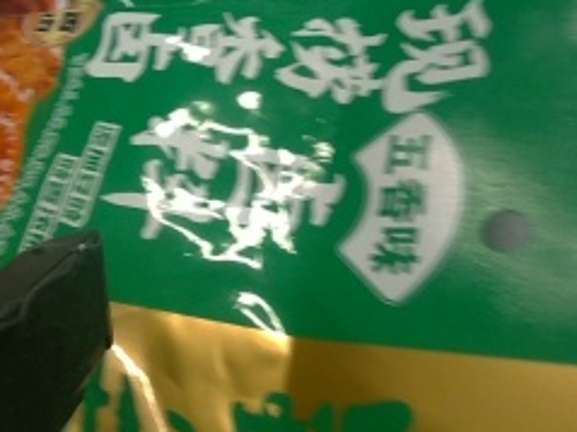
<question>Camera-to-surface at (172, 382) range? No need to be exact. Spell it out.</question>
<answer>eleven centimetres</answer>
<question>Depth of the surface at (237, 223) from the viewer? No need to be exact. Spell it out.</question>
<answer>twelve centimetres</answer>
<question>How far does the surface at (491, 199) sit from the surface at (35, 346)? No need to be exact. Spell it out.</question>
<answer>eight centimetres</answer>
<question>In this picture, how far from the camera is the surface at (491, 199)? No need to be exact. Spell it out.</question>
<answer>ten centimetres</answer>
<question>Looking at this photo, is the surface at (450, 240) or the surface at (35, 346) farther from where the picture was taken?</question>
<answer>the surface at (450, 240)</answer>
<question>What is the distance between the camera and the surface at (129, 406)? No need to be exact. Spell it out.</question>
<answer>ten centimetres</answer>
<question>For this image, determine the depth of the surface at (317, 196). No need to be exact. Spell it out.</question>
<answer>eleven centimetres</answer>
